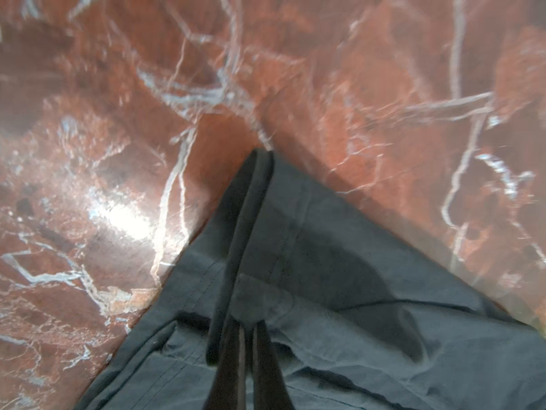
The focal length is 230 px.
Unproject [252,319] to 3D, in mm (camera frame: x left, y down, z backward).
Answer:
(9, 47, -101)

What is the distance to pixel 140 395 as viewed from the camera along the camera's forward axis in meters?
0.15

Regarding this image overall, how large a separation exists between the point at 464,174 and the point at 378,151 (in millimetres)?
69

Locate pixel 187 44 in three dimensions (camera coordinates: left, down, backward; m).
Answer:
(0.036, -0.062, -0.091)

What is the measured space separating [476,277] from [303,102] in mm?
208

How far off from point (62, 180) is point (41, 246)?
3.5cm

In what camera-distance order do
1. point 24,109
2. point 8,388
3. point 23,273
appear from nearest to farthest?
point 24,109, point 23,273, point 8,388

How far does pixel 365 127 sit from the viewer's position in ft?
0.42

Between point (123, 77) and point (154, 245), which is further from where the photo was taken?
point (154, 245)

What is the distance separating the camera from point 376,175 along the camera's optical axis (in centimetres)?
14.1

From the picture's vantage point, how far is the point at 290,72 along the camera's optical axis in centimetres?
10.7

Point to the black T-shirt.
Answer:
(352, 284)

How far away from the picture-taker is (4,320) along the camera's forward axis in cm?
11.0

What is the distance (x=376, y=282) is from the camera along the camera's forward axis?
163 mm

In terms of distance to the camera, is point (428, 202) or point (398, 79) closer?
point (398, 79)

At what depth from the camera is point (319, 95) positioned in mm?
114

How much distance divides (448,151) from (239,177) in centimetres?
12.9

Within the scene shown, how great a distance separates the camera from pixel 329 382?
19.3 cm
